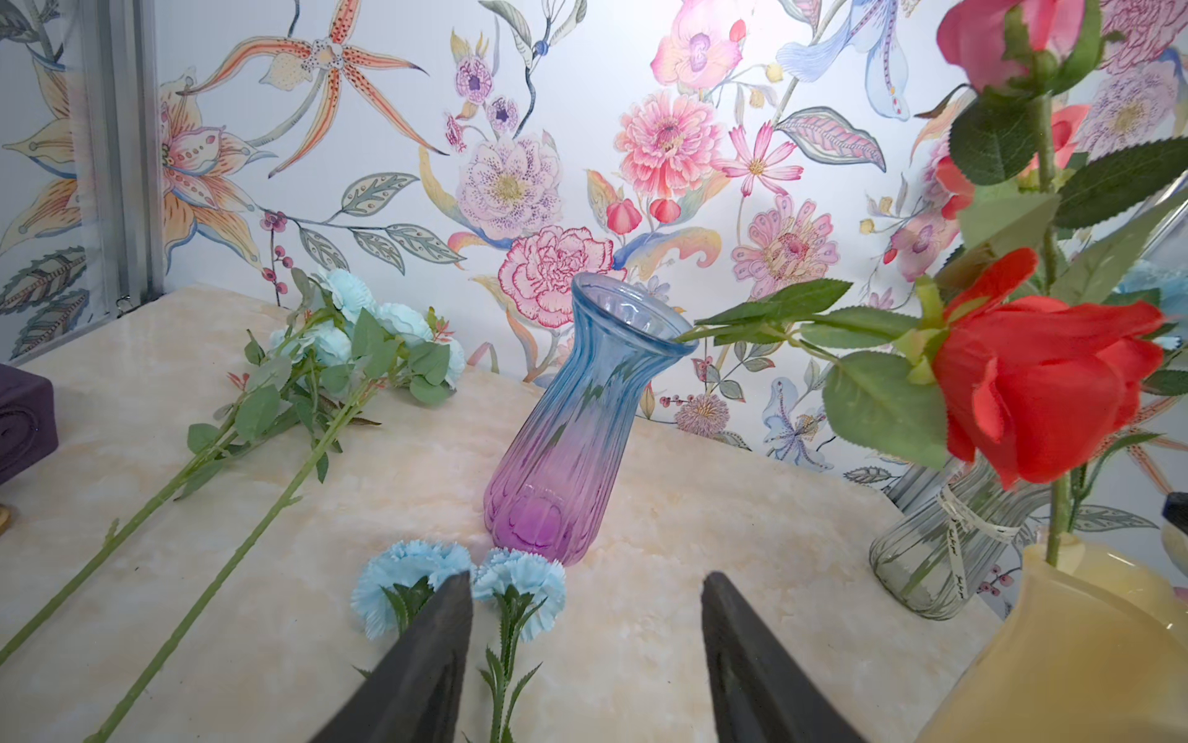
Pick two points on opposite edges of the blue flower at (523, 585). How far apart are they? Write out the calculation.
Physical size ≈ 6.4 cm
Opposite edges: (487, 555), (557, 615)
Size in pixels = √((557 − 487)² + (615 − 555)²) = 92 px
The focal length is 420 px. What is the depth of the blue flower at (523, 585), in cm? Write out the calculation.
Depth = focal length × physical size / size in pixels = 420 × 6.4 / 92 = 29.2 cm
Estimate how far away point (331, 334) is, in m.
0.40
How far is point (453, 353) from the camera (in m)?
0.47
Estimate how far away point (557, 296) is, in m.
0.54
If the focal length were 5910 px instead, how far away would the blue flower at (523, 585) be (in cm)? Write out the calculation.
Depth = focal length × physical size / size in pixels = 5910 × 6.4 / 92 = 411.1 cm
